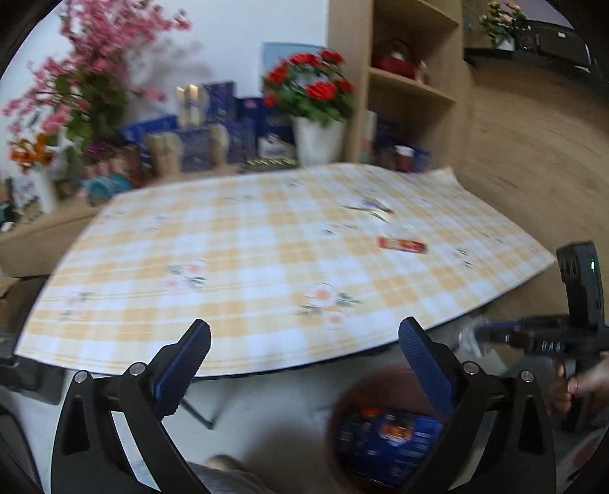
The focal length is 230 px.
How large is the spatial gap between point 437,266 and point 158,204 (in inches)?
22.74

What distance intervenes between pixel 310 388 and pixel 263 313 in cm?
50.9

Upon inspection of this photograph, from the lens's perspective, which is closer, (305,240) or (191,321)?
(191,321)

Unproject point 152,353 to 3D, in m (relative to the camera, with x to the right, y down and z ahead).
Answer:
(-0.151, 0.101, 0.184)

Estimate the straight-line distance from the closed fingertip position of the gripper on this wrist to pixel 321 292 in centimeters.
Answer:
14.5

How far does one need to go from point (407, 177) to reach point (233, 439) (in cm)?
98.1

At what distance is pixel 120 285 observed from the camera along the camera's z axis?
0.251m

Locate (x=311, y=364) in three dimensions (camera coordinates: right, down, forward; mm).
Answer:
(8, 104, 201)

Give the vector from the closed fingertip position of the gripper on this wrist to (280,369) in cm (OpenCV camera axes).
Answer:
(-2.0, 7.1, 6.3)

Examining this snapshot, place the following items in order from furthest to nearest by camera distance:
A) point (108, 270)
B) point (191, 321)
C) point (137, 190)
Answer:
point (137, 190)
point (108, 270)
point (191, 321)

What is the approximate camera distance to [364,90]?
564 mm

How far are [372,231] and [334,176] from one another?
1.003ft

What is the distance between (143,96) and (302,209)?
2.685 feet

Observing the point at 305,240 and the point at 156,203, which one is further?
the point at 156,203

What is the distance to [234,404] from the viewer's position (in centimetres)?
55.5

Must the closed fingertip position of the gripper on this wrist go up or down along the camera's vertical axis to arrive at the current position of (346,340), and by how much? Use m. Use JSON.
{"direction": "down", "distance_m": 0.053}

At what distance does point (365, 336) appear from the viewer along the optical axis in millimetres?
224

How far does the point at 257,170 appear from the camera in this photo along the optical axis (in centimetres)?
74.5

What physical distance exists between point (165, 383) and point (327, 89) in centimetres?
66.2

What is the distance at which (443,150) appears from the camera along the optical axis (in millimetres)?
771

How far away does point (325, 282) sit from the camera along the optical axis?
28.7 cm

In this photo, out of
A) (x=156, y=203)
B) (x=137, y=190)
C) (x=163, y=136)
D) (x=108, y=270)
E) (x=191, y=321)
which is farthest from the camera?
(x=163, y=136)

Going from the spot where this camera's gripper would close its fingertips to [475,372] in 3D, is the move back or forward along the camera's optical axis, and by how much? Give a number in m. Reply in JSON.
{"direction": "back", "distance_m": 0.073}

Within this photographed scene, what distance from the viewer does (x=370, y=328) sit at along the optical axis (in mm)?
233

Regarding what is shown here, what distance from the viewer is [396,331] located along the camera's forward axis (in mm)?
229

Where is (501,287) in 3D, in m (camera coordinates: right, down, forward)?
(0.335, 0.058, 0.287)

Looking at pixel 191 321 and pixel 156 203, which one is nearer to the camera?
pixel 191 321
